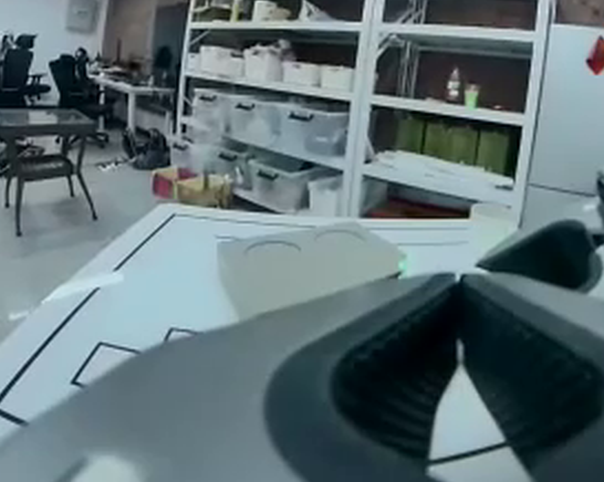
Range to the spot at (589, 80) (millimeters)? 1002 millimeters
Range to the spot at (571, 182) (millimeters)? 1248 millimeters
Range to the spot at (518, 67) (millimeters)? 1591 millimeters
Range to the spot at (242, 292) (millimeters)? 438 millimeters
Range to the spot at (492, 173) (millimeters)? 1659 millimeters
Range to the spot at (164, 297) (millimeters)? 503 millimeters
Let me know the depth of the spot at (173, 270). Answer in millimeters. 563 millimeters
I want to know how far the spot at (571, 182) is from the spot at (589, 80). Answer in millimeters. 524 millimeters
